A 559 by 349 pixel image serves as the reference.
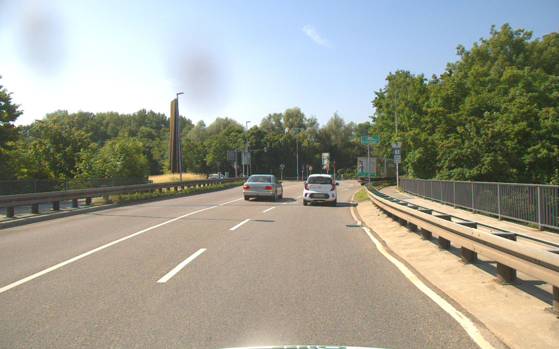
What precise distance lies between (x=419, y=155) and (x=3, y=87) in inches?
1030

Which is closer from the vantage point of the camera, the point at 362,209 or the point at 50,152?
the point at 362,209

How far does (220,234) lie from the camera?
37.9 ft

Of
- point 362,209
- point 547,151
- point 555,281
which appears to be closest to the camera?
point 555,281

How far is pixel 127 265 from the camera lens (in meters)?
7.63

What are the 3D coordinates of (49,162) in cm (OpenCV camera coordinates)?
(-1511, -56, 3023)

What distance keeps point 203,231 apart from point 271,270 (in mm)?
5092

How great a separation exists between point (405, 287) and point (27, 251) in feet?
22.6

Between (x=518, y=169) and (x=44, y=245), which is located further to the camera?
(x=518, y=169)

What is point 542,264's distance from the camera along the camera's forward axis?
4.76 meters

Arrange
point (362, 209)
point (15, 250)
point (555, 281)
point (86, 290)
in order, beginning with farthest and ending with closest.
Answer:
1. point (362, 209)
2. point (15, 250)
3. point (86, 290)
4. point (555, 281)

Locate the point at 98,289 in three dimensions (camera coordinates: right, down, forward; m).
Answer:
(-2.40, 1.46, 6.09)

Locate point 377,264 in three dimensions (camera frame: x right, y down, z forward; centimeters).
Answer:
(158, 150, 792)

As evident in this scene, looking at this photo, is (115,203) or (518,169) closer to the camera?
(115,203)

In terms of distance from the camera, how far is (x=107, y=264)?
299 inches

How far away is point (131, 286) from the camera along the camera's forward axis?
6.22m

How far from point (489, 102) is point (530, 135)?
12.8ft

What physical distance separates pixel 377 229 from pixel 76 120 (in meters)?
27.5

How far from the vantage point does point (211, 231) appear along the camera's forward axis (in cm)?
1203

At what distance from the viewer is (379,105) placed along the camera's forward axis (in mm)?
59096

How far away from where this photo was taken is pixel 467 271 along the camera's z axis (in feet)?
22.2

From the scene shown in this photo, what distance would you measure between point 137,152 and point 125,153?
119 cm

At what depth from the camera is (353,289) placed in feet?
20.6
